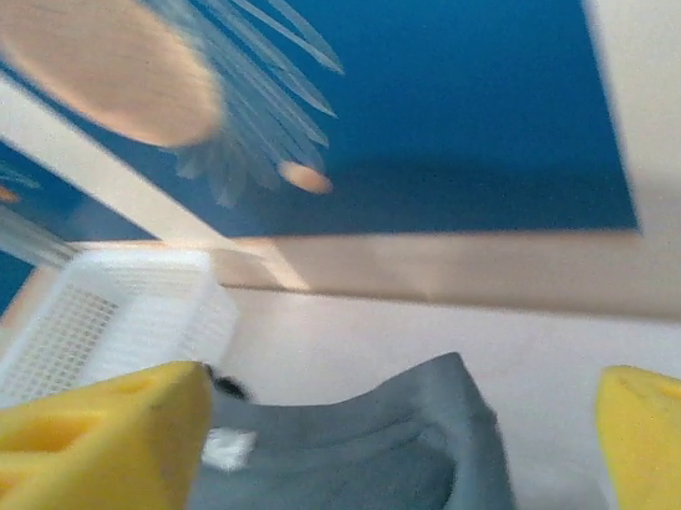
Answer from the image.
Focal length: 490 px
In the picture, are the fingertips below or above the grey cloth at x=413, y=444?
above
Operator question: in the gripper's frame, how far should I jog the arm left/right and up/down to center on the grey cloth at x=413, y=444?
0.7 cm to the right / 14.8 cm down
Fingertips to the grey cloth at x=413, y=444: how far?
18.0 cm
